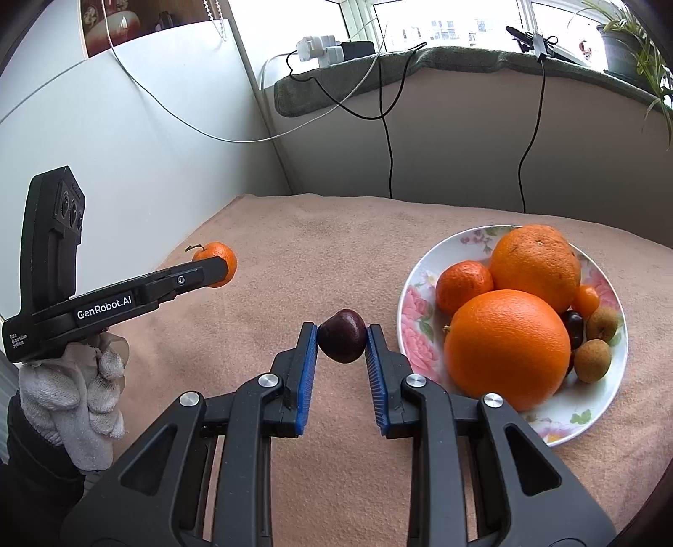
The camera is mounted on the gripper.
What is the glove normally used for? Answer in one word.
Protection
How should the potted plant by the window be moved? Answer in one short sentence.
Hold it by the pot and keep it upright so the leaves aren't damaged.
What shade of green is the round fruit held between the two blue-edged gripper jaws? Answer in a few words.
It's dark purple, not green.
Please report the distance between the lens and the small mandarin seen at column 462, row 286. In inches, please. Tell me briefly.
Around 5.7 in.
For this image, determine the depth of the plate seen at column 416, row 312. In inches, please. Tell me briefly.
Somewhere near 6.5 in.
